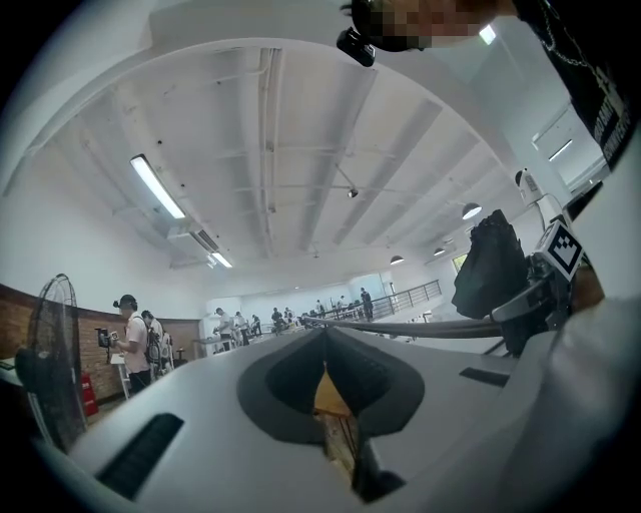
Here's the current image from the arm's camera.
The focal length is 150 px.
Of point (219, 295) and point (266, 226), the more remote from the camera is point (219, 295).
The distance between the lens and point (306, 244) is 4.80 metres.
Between point (208, 305) and point (408, 138), the one lying at greater depth is point (208, 305).
The depth of point (202, 311) is 4.02 metres.
